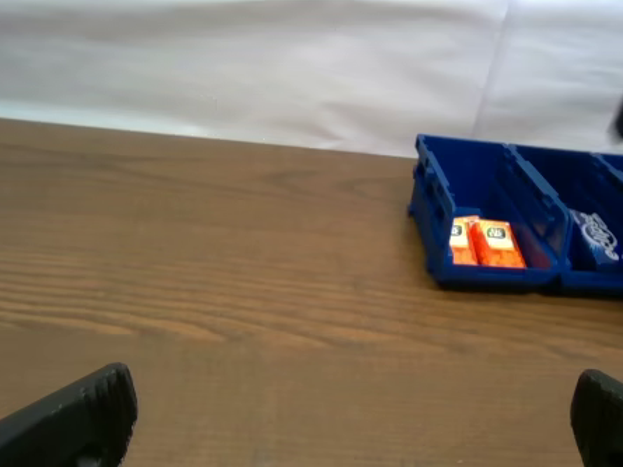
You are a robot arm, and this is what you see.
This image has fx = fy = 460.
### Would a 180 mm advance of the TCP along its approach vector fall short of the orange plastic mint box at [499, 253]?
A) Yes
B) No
A) Yes

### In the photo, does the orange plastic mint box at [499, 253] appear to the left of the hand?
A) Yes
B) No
B) No

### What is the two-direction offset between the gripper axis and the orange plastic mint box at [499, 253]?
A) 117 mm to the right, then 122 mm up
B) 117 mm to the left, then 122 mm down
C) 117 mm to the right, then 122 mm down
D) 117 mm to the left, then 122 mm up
C) 117 mm to the right, then 122 mm down

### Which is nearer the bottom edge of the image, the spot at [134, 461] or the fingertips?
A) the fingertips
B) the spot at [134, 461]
B) the spot at [134, 461]

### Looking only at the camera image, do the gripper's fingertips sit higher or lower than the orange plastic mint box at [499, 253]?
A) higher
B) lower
B) lower

